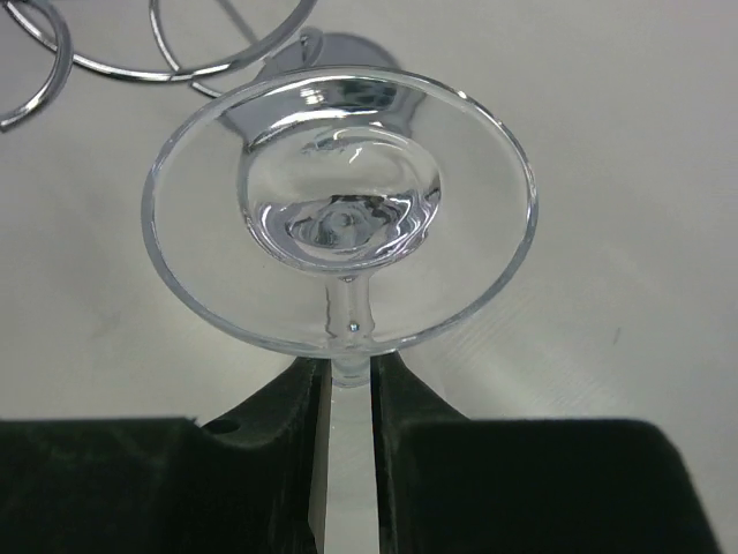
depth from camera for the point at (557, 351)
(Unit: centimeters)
About 31.8 centimeters.
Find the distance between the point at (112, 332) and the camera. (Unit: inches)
About 15.7 inches.
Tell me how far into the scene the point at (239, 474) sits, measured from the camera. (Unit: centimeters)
About 4.7 centimeters.
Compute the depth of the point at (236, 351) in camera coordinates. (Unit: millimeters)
About 371 millimeters.
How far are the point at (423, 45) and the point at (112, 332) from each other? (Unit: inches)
About 14.4 inches.
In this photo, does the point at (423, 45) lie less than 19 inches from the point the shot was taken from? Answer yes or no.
Yes.
